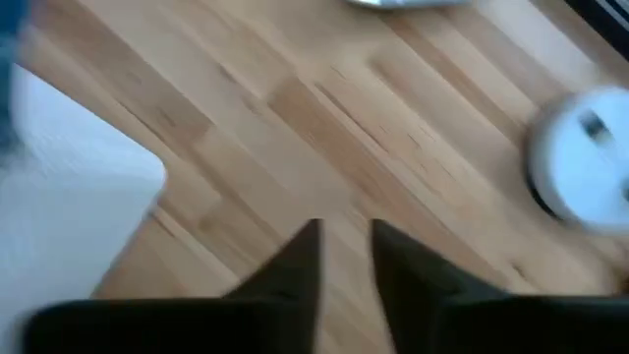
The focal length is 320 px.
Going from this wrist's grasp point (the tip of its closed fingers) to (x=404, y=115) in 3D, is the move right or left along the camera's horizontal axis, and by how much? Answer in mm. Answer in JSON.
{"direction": "right", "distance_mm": 71}

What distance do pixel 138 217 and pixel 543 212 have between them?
0.383 m

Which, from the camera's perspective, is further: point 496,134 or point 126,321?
point 496,134

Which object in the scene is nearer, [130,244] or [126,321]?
[126,321]

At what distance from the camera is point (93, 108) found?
286mm

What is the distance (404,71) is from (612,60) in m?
0.212

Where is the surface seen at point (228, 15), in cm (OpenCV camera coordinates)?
(-8.4, -15.2, 29.6)

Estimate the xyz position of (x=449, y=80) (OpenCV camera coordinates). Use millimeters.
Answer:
(127, -95, 307)

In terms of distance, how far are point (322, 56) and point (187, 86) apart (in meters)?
0.128

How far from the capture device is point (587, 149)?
283 mm

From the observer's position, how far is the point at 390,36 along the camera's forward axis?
304 mm

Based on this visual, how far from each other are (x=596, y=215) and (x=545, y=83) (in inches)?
5.25

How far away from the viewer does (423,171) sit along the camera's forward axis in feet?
0.997

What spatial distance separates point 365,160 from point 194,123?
0.161m

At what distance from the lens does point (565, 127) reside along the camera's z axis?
28.2 centimetres

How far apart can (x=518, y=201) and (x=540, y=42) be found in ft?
0.518

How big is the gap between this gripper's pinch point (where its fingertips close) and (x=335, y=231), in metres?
0.190

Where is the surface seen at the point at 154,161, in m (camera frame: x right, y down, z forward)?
(-0.147, -0.015, 0.285)

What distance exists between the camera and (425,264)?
72mm

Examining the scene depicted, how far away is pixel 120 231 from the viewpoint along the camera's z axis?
27.8 cm

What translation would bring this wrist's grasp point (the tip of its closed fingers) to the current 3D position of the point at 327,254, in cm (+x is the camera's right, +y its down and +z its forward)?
(-0.2, 5.2, 18.7)

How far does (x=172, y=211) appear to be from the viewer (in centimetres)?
28.7

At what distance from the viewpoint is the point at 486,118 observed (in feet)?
1.013

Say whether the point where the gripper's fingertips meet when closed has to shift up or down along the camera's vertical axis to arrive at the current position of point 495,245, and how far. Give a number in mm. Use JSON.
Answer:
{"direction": "down", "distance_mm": 46}

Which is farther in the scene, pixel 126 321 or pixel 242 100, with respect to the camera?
pixel 242 100
